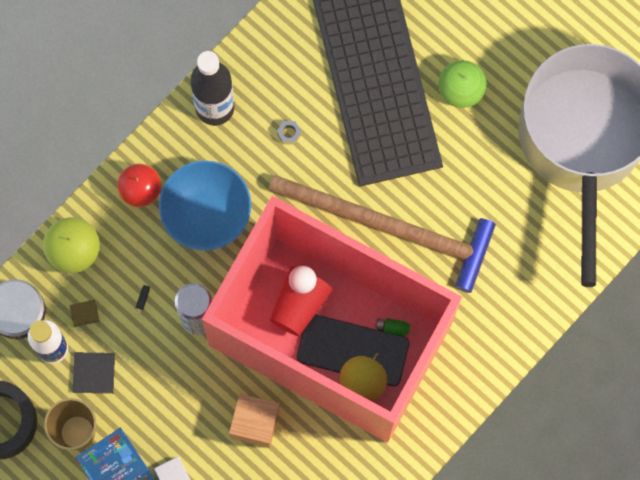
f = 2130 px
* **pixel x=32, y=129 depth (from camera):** 13.6 feet
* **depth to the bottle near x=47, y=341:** 9.9 feet
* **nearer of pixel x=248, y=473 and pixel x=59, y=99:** pixel x=248, y=473
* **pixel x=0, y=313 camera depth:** 10.2 feet
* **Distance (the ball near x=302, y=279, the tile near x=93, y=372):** 1.1 feet
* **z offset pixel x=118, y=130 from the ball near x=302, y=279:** 3.6 feet
